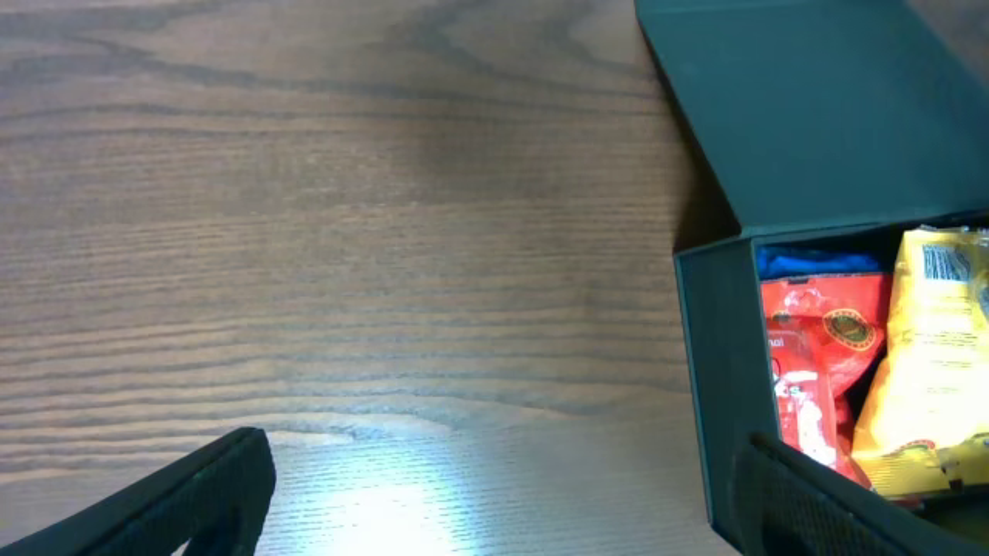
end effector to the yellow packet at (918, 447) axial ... 6 inches
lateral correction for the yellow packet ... right
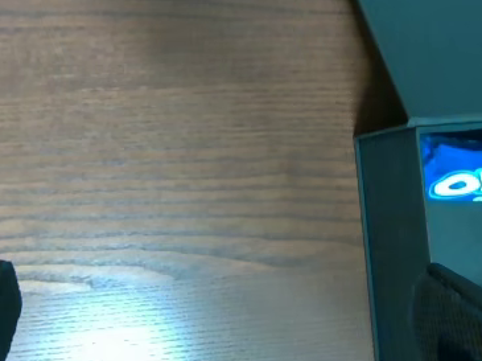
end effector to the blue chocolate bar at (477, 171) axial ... 7 inches
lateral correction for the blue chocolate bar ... right
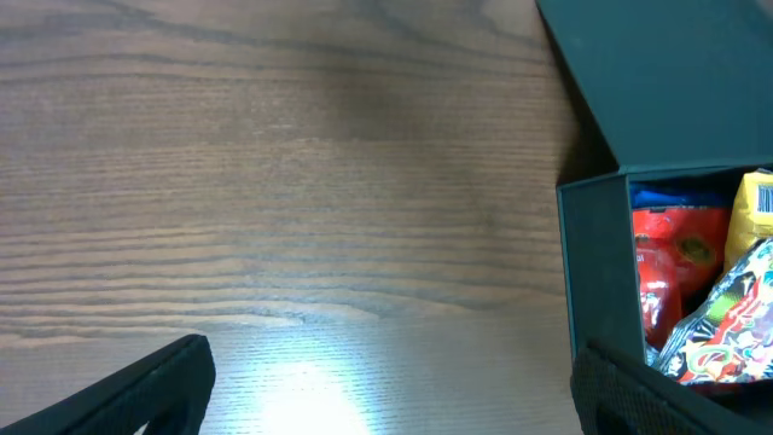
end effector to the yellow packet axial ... 7 inches
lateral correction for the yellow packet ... right
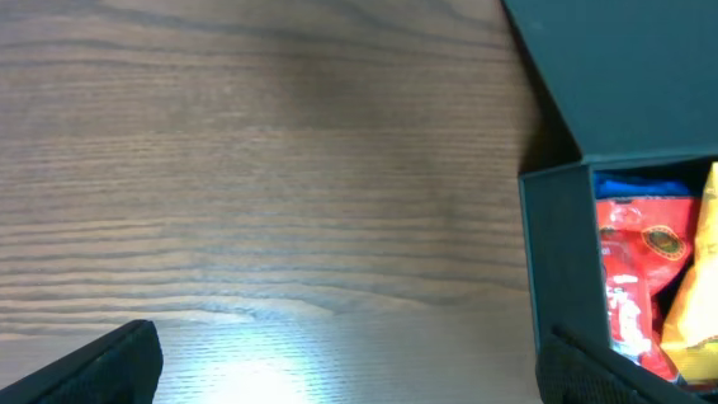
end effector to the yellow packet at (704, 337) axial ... 6 inches
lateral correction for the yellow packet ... right
